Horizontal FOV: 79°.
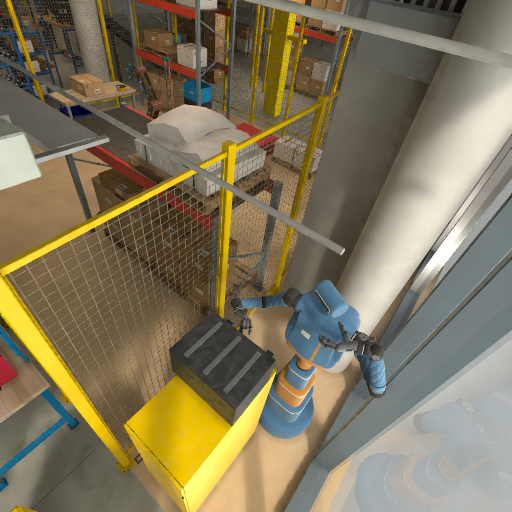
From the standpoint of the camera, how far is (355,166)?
8.256 ft

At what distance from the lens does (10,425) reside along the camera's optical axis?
2.730m

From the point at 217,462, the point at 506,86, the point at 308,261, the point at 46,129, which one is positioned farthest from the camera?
the point at 308,261

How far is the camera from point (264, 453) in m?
2.803

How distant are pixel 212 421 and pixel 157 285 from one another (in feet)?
8.243

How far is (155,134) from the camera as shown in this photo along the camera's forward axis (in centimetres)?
273.0

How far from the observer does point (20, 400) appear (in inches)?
82.92

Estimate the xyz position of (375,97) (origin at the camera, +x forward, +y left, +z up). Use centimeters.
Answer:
(217.1, -83.5, 110.7)

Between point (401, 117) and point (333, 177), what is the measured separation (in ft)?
2.300

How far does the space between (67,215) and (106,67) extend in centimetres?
516.3

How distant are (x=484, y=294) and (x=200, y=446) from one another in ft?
5.020

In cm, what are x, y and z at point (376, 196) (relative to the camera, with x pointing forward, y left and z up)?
(253.5, -98.3, 48.5)

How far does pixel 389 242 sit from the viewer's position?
6.970 ft

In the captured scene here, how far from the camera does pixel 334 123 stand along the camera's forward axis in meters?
2.445

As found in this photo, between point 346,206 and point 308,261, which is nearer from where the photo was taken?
point 346,206

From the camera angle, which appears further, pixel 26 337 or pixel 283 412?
pixel 283 412

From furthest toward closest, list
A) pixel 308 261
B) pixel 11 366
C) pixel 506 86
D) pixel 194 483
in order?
1. pixel 308 261
2. pixel 11 366
3. pixel 194 483
4. pixel 506 86

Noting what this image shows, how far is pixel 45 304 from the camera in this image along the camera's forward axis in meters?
3.613

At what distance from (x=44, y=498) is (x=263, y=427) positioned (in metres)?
1.804

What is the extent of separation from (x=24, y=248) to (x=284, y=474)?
13.700 feet

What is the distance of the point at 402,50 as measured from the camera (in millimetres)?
1780

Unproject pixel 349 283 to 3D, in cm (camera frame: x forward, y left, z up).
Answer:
(258.2, -77.7, -22.8)
